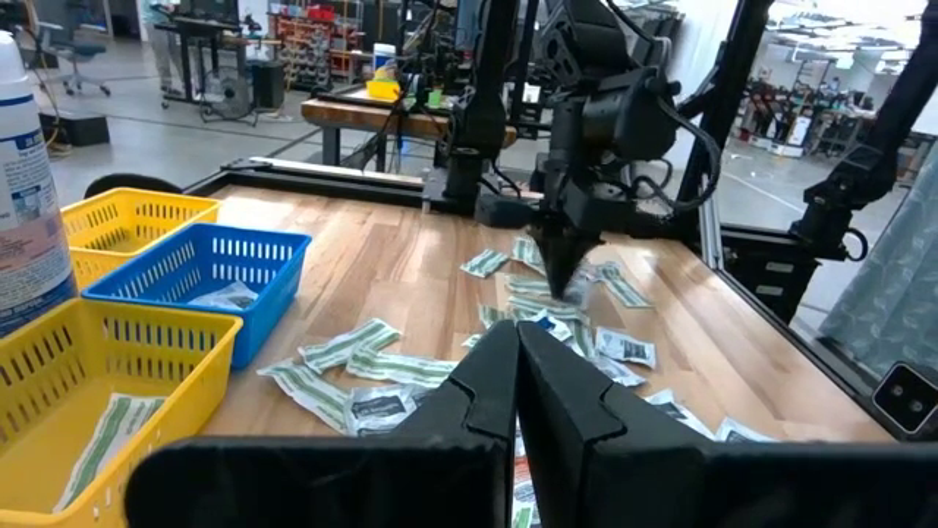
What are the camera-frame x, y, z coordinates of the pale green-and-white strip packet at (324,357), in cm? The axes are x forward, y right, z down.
[37.8, -11.7, 7.0]
